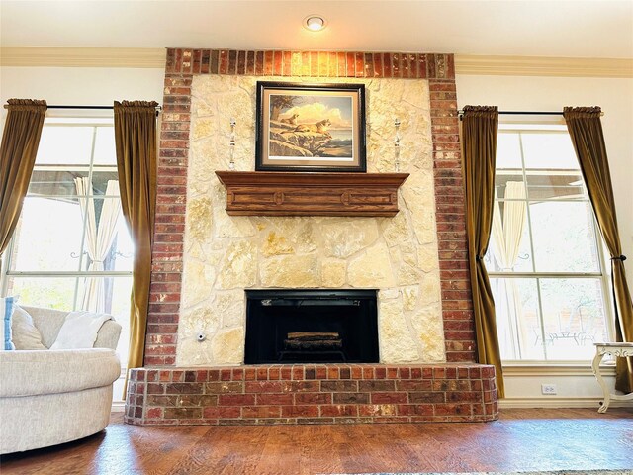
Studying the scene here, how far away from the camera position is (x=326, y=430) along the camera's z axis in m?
2.39

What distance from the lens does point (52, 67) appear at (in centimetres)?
355

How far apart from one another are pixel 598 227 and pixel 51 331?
4.07 meters

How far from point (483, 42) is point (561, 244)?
1.80m

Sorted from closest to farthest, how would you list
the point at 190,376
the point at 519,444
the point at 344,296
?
the point at 519,444
the point at 190,376
the point at 344,296

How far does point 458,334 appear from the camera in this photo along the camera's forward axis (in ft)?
10.2

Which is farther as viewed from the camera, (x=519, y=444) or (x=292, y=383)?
(x=292, y=383)

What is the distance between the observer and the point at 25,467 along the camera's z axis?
1.75 meters

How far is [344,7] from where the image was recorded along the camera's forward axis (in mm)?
3021

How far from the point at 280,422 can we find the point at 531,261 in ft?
7.77

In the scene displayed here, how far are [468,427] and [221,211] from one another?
2247 millimetres

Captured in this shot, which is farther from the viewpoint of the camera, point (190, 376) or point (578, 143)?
point (578, 143)

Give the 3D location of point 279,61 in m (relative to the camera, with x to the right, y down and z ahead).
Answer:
(-0.31, -1.47, 3.49)

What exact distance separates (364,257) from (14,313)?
226 cm

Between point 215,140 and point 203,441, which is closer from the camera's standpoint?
point 203,441

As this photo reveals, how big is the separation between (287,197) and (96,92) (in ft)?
6.27

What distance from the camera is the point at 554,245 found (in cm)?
348

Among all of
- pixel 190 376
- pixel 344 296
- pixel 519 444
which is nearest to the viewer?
pixel 519 444

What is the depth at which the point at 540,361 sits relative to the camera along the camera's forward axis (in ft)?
10.6

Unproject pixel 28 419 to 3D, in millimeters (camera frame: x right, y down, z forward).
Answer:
(-1307, 823, 1893)

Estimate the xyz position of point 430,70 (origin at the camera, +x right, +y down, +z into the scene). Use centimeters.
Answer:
(96, -141, 353)

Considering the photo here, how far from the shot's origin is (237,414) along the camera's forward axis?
8.50 feet

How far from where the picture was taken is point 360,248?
10.6 ft
